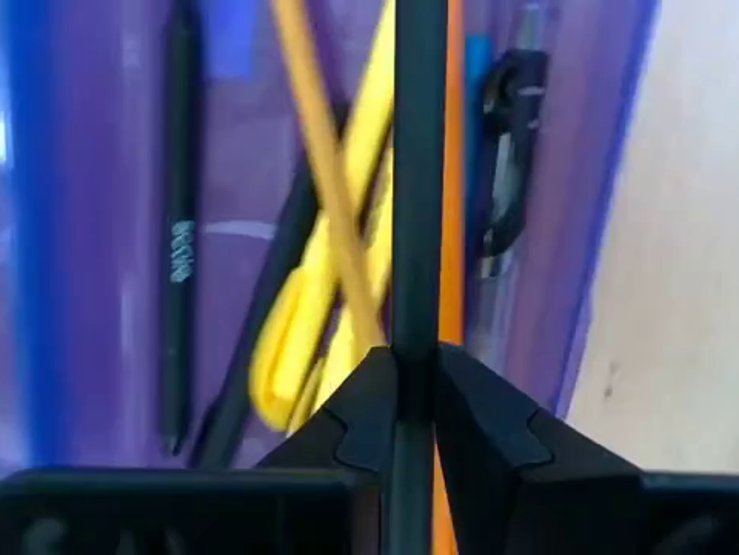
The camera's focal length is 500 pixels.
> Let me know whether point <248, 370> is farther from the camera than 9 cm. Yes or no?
Yes
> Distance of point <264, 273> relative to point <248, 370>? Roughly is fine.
3 cm
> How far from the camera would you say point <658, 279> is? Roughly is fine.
14 cm
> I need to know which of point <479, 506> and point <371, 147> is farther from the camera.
Point <371, 147>
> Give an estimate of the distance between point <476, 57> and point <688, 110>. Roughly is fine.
5 cm
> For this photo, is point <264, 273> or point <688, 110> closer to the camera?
Point <688, 110>
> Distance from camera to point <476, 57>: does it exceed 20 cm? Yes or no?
No
